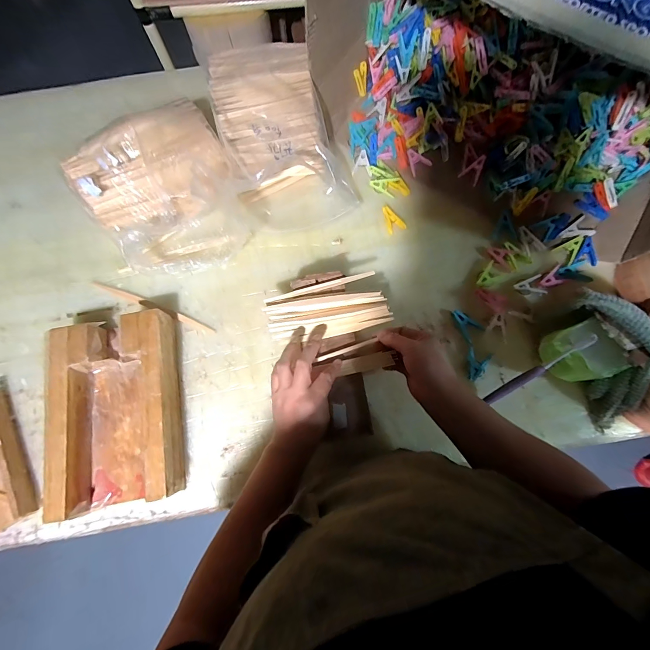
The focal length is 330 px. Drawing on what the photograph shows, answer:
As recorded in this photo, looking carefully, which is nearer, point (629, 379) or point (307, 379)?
point (307, 379)

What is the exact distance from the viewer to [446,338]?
55.0 centimetres

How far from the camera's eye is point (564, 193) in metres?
0.605

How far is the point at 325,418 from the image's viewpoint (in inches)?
16.63

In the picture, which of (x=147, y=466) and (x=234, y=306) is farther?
(x=234, y=306)

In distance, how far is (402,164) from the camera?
62.3 centimetres

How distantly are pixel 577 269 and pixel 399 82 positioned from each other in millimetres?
476

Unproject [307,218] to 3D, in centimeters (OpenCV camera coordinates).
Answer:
(-3.3, -19.6, 61.6)

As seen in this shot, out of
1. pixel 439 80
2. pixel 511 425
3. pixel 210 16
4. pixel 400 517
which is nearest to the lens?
pixel 400 517

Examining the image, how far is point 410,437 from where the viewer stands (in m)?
0.515

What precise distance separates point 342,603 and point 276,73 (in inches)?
26.95

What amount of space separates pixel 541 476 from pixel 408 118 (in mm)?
629

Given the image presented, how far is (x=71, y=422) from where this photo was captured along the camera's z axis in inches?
18.95

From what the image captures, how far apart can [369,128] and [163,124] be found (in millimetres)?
366

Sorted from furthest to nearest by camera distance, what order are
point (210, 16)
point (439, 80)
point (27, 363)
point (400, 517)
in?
1. point (210, 16)
2. point (439, 80)
3. point (27, 363)
4. point (400, 517)

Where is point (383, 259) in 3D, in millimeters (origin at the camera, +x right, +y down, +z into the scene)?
(104, -118, 597)

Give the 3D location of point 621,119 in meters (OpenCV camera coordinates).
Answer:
(0.505, -0.350, 0.568)

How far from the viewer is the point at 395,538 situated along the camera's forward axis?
0.214 metres

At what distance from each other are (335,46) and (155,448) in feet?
2.278

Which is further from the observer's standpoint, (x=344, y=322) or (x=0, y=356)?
(x=0, y=356)

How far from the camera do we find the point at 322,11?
19.29 inches

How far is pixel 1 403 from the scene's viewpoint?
0.525 meters

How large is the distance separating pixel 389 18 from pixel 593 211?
0.503 metres
